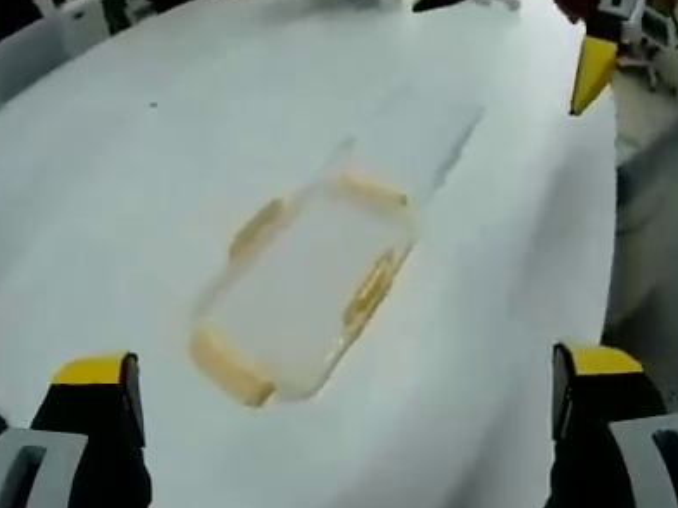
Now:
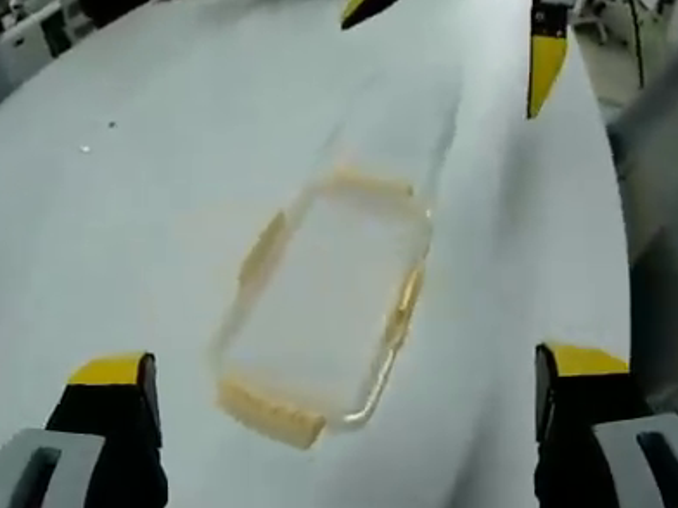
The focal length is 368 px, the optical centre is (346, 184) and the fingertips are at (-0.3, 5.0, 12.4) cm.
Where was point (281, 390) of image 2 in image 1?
[242, 352]
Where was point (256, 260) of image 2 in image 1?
[246, 237]
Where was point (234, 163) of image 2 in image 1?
[252, 154]
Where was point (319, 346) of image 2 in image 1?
[285, 321]
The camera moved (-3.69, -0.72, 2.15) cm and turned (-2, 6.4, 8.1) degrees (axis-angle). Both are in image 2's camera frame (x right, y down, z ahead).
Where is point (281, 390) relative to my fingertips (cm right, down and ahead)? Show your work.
In image 1: (242, 352)
Lens distortion: large, but it mostly cancels out here
Corrected for the turn = (242, 352) rotated by (2, -6.4, -8.1) degrees = (223, 358)
Shift in x = 223 - 281 = -58 px
Pixels from centre = 223 - 346 = -123 px
Depth = (focal length × move right - pixels from centre × move ahead) / shift = (368 × (-3.69) - (-123) × 2.15) / (-58) = (-1357.92 - (-264.45)) / (-58) = -1093.47 / (-58) = 18.9 cm
Right of the camera ≈ -3.8 cm
Down from the camera ≈ 12.0 cm
Offset = (right, down, depth) - fingertips = (-3.8, 12.0, 18.9) - (-0.3, 5.0, 12.4) = (-3.5, 7.0, 6.5) cm
Between the fingers? no
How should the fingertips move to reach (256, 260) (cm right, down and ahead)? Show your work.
In image 1: (246, 237)
Lens distortion: small
Corrected for the turn = (246, 237) rotated by (2, -6.4, -8.1) degrees = (209, 243)
Shift in x = 209 - 256 = -47 px
Pixels from centre = 209 - 346 = -137 px
Depth = (focal length × move right - pixels from centre × move ahead) / shift = (368 × (-3.69) - (-137) × 2.15) / (-47) = (-1357.92 - (-294.55)) / (-47) = -1063.37 / (-47) = 22.6 cm
Right of the camera ≈ -5.7 cm
Down from the camera ≈ 4.8 cm
Offset = (right, down, depth) - fingertips = (-5.7, 4.8, 22.6) - (-0.3, 5.0, 12.4) = (-5.4, -0.2, 10.2) cm
Between the fingers? no
